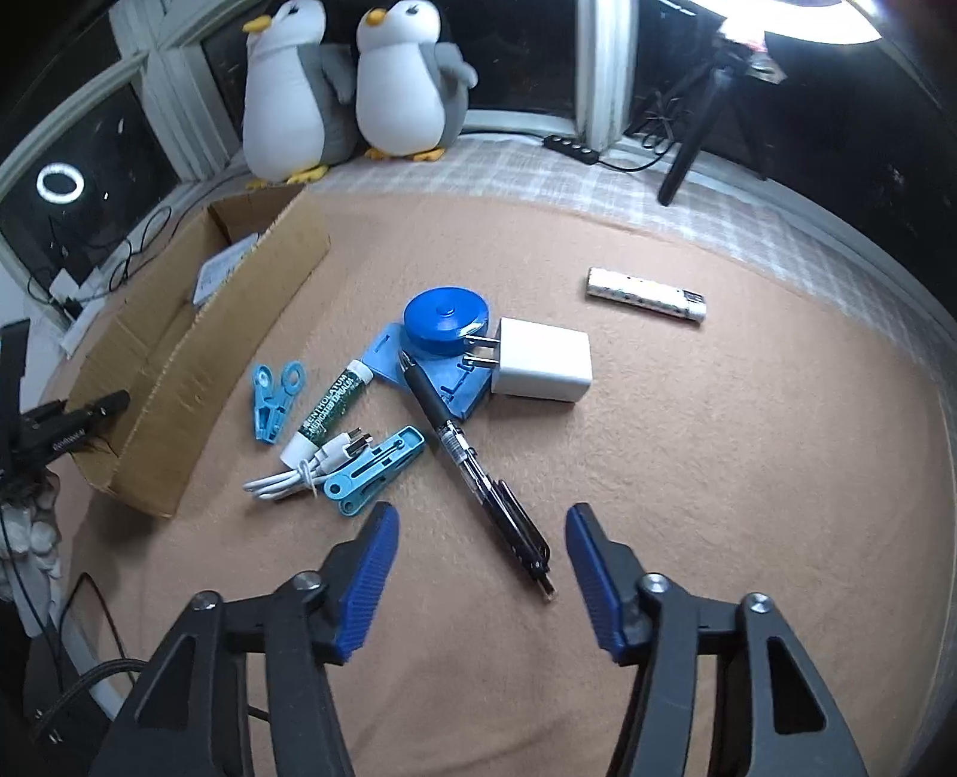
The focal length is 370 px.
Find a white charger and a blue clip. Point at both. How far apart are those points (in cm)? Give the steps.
White charger: pixel (539, 360), depth ≈ 17.1 cm
Blue clip: pixel (350, 486), depth ≈ 15.4 cm
Gap across the image ≈ 10.3 cm
Depth gap = 17.1 - 15.4 = 1.7 cm
Straight-line distance = sqrt(gap across the image^2 + depth gap^2) = sqrt(10.3^2 + 1.7^2) = 10.4 cm
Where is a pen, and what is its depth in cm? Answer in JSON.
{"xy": [496, 497], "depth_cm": 16.3}
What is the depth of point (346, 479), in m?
0.16
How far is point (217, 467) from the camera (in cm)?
19.1
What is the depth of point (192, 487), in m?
0.19
